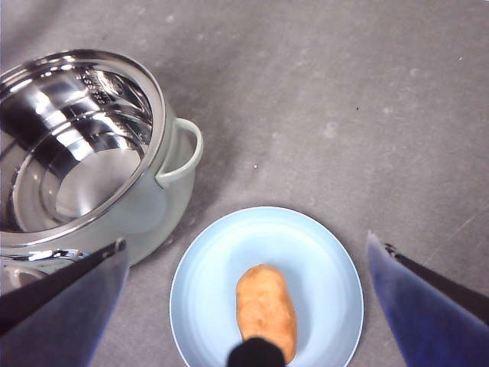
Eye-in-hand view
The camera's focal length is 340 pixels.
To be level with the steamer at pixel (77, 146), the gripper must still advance 13.0 inches.
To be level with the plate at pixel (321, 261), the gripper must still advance 8.4 inches.
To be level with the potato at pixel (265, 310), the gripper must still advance 5.6 inches.
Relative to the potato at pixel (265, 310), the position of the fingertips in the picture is higher.
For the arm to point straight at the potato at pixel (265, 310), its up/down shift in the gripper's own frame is 6.1 inches down.
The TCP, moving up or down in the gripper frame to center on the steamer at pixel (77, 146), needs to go 1.9 inches down.
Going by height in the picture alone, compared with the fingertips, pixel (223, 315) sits lower.
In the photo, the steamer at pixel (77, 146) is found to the left of the gripper.
